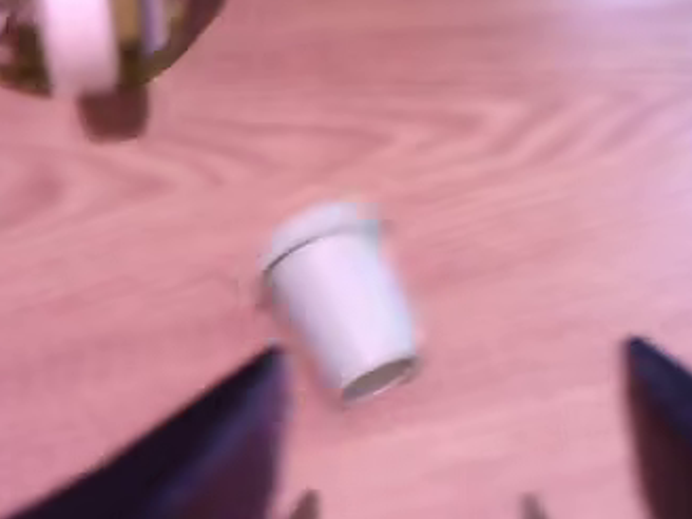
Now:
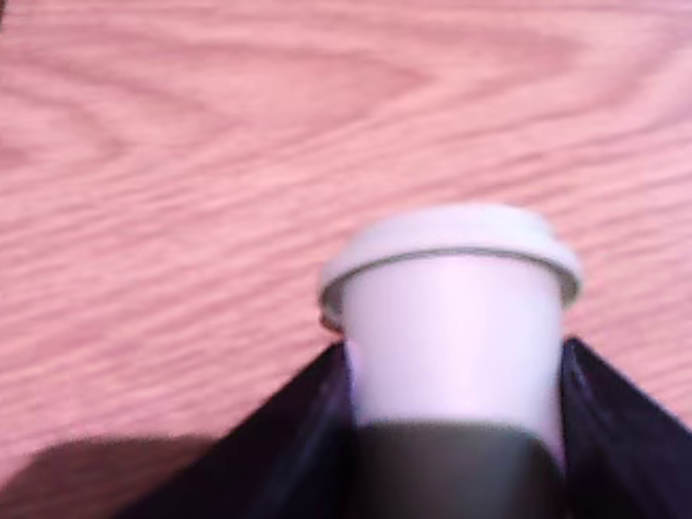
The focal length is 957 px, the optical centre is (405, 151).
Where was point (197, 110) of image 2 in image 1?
[260, 162]
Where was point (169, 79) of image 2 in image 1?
[243, 145]
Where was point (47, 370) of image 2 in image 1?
[194, 290]
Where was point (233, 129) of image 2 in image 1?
[281, 171]
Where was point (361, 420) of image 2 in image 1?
moved
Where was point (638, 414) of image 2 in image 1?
on the gripper
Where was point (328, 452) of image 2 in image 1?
on the gripper
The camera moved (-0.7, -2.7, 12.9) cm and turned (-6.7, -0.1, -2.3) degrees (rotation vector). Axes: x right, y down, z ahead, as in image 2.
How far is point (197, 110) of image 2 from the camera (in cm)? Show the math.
Same point in image 1: (260, 162)
Lens distortion: small
Corrected for the turn = (260, 162) rotated by (6.7, 0.1, 2.3) degrees = (263, 44)
Shift in x = 263 - 197 = 66 px
Pixels from centre = 263 - 405 = -142 px
Depth = (focal length * move right - pixels from centre * move ahead) / shift = (957 * (-0.7) - (-142) * 12.9) / 66 = (-669.9 - (-1831.8)) / 66 = 1161.9 / 66 = 17.6 cm
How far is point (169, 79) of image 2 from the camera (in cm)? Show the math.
Same point in image 1: (243, 145)
Lens distortion: small
Corrected for the turn = (243, 145) rotated by (6.7, 0.1, 2.3) degrees = (246, 26)
Shift in x = 246 - 169 = 77 px
Pixels from centre = 246 - 405 = -159 px
Depth = (focal length * move right - pixels from centre * move ahead) / shift = (957 * (-0.7) - (-159) * 12.9) / 77 = (-669.9 - (-2051.1)) / 77 = 1381.2 / 77 = 17.9 cm
